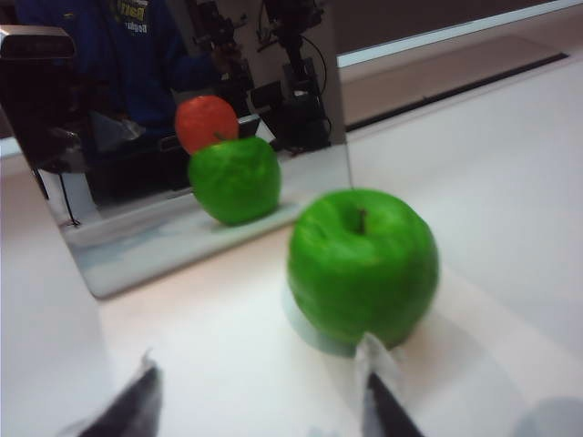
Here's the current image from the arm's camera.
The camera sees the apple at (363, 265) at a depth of 18.6 centimetres.
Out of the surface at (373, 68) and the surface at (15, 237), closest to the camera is the surface at (15, 237).
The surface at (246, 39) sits 25.1 centimetres from the camera.
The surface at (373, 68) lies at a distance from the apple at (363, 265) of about 40.8 centimetres.
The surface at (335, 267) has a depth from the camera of 18.9 centimetres.
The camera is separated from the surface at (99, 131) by 22.7 centimetres.
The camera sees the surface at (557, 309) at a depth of 24.8 centimetres.
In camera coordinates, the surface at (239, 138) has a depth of 26.9 centimetres.
